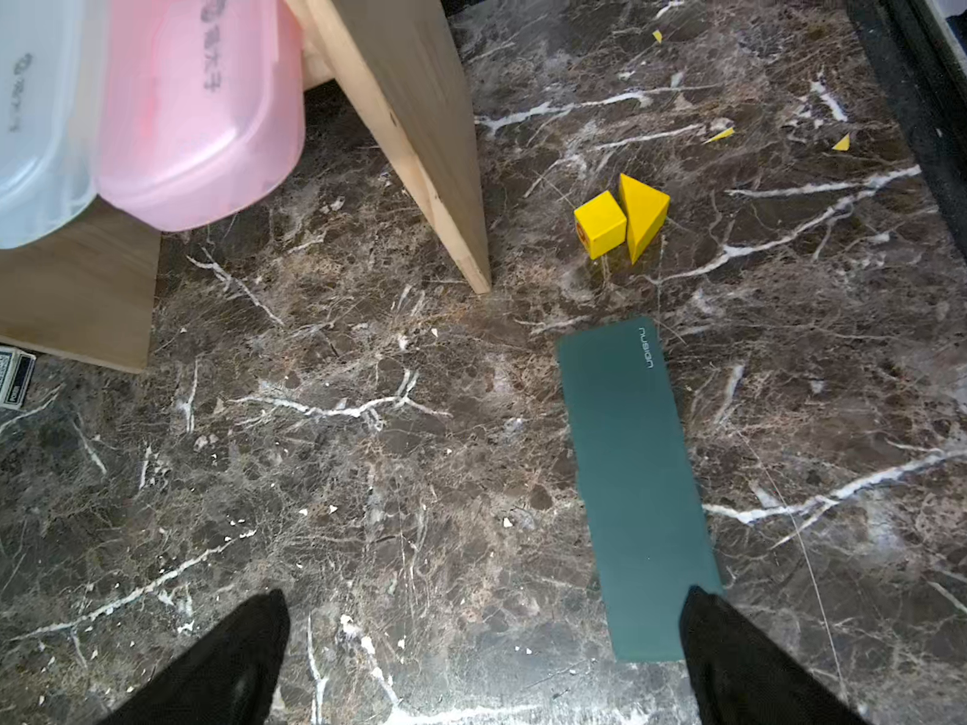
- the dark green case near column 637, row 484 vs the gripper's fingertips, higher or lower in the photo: higher
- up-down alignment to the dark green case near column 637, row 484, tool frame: down by 3.4 inches
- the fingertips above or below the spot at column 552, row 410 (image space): below
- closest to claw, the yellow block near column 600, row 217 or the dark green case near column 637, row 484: dark green case
